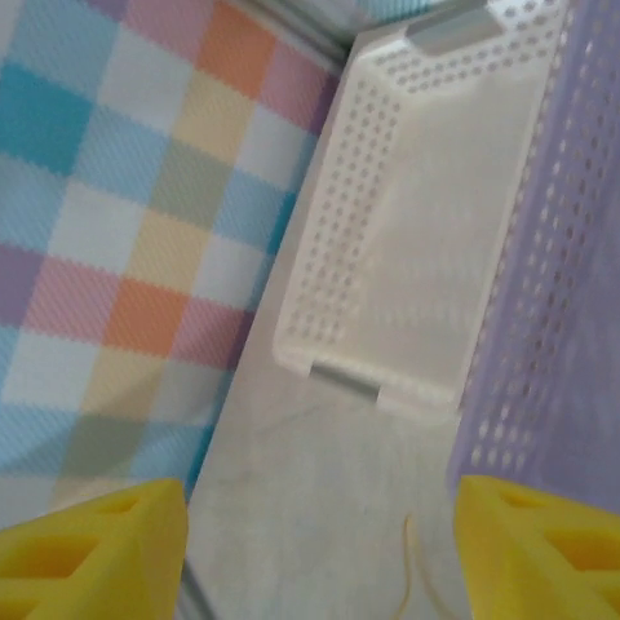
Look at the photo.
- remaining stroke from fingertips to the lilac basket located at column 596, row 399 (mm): 190
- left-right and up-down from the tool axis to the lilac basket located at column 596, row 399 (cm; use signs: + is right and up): [18, -12]
